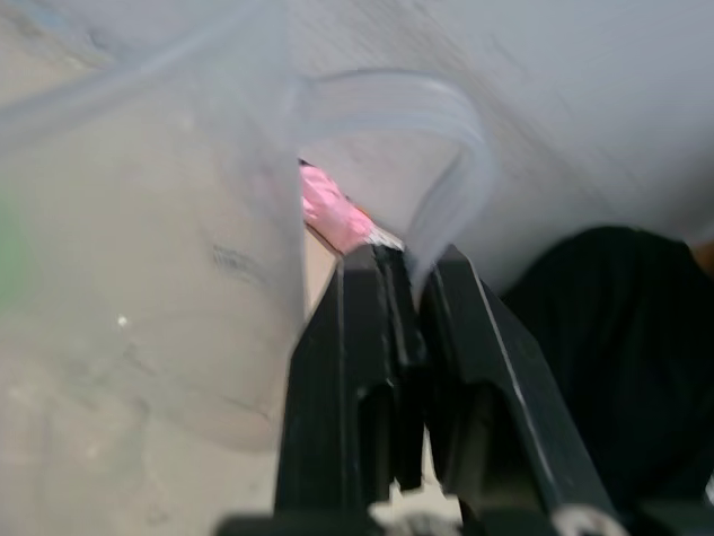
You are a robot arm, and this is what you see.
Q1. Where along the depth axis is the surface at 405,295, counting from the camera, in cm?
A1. approx. 6.9 cm

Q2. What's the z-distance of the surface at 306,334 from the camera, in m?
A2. approx. 0.063 m

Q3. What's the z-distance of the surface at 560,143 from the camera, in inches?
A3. approx. 26.9 in

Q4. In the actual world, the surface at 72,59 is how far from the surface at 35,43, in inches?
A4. approx. 1.2 in

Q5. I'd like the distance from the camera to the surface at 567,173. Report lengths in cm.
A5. approx. 71.9 cm

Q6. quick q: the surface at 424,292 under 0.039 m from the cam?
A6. no

